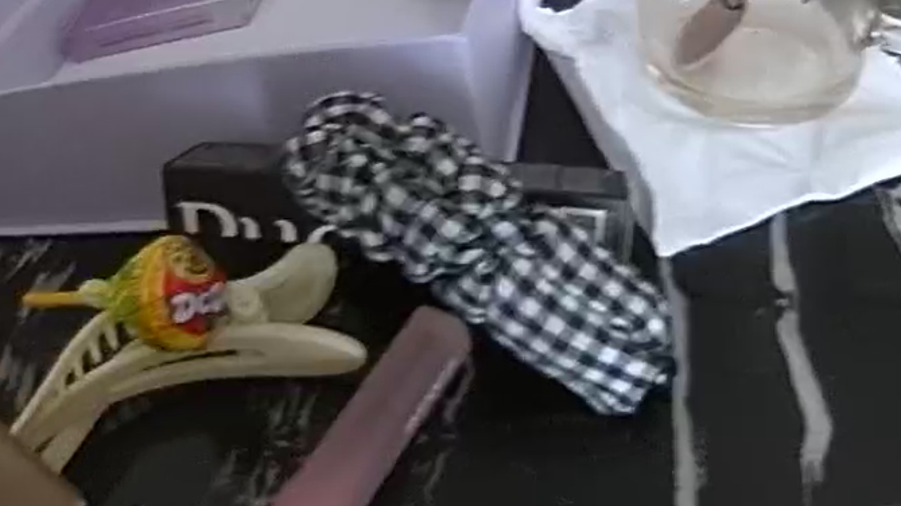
Which side of the checkered scrunchie needs a block so the cream hair clip can't slide sideways into it, left or right, from the camera's view? Left.
Going to the cream hair clip after the checkered scrunchie, would the gripper head right or left? Left.
Is the black carton at (224,209)'s pixel x-coordinate less than half the image width? Yes.
